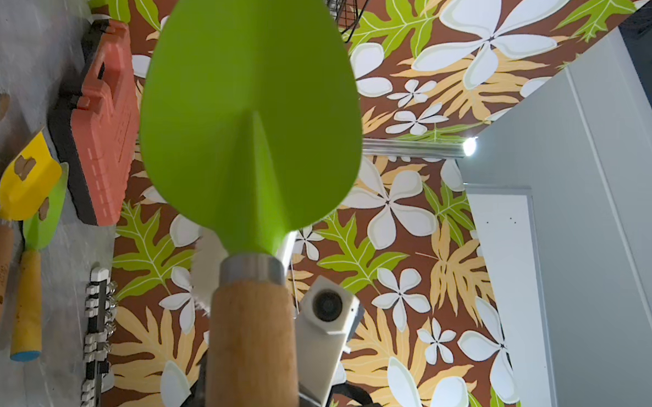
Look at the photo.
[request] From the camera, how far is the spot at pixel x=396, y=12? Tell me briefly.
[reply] Close to 70.0 centimeters.
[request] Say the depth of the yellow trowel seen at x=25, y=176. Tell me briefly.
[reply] Estimated at 31.4 centimeters.
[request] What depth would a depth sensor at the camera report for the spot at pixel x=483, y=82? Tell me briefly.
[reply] Close to 92.5 centimeters.
